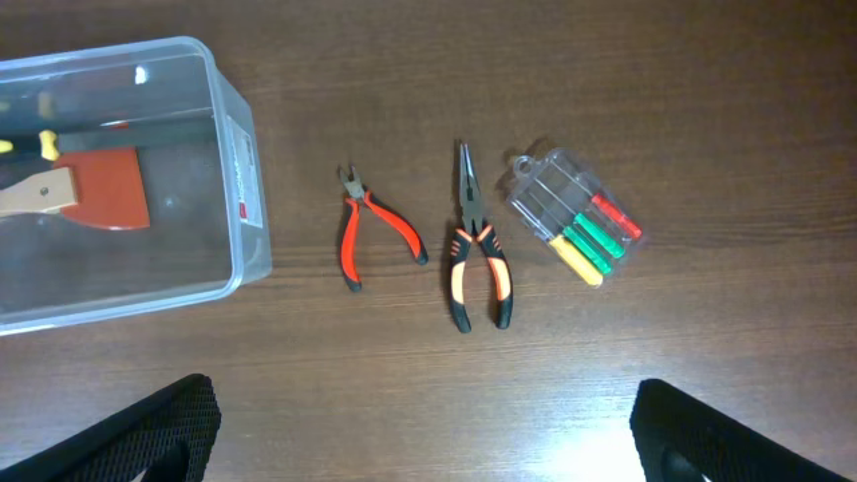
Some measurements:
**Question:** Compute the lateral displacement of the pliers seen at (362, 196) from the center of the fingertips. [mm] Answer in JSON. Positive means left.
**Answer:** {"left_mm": 58}

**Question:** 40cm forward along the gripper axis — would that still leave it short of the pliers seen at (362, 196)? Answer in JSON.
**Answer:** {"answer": false}

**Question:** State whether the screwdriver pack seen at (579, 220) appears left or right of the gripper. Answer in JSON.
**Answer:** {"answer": "right"}

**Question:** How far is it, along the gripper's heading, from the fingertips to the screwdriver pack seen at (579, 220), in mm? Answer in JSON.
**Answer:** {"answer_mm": 291}

